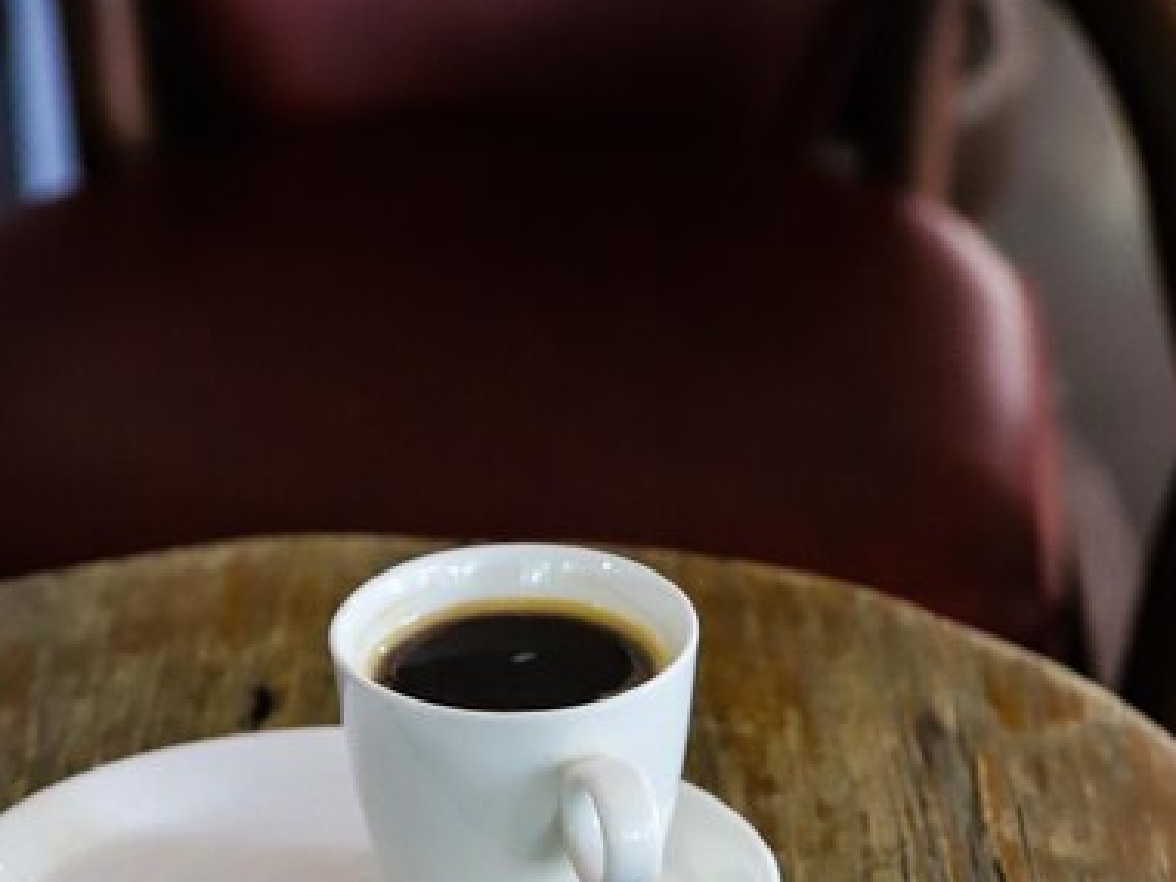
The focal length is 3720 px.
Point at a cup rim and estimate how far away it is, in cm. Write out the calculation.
Pixel: (505, 552)
Edge pixels: (329, 632), (697, 614)
Size in the image = sqrt((697 - 329)^2 + (632 - 614)^2) = 368 px
Actual size ≈ 8.3 cm
Distance from the camera = focal length * actual size / size in the image = 3720 * 8.3 / 368 = 83.9 cm
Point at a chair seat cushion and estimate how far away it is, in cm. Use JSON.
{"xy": [450, 379], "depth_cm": 126.1}
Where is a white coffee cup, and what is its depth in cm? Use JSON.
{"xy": [518, 778], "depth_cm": 81.4}
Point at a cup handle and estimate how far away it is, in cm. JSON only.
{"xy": [611, 827], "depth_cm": 79.3}
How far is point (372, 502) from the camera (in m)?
1.202
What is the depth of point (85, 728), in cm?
96.8
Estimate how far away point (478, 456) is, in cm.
121.7
